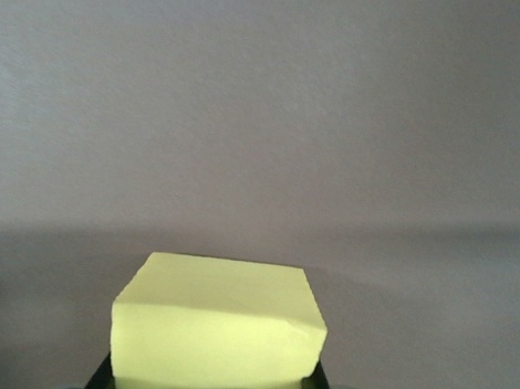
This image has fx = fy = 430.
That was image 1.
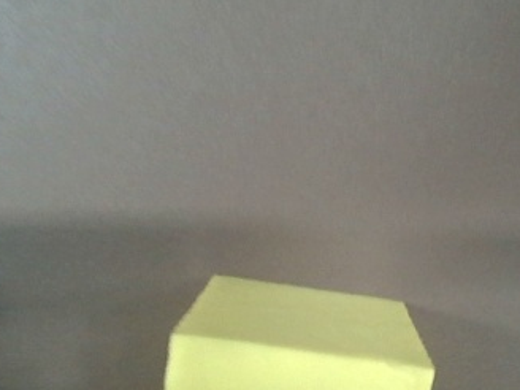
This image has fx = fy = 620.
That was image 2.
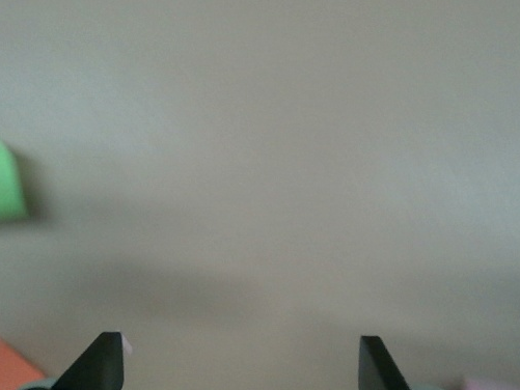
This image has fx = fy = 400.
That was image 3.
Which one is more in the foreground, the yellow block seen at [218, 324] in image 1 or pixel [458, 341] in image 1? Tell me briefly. I'd say the yellow block seen at [218, 324] in image 1.
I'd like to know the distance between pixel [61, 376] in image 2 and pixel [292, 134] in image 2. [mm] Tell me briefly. Looks like 111mm.
